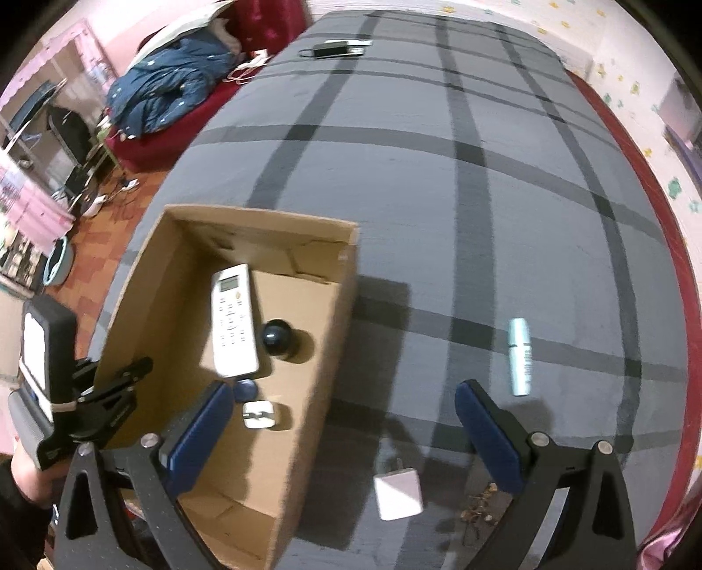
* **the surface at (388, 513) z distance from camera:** 208 mm.
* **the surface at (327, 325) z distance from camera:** 181 mm.
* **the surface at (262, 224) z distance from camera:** 230 mm.
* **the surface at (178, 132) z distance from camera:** 944 mm.
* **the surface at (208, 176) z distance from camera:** 398 mm.
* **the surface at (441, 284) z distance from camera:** 300 mm.
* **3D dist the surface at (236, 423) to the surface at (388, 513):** 189 mm.
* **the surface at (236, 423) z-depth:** 264 mm.
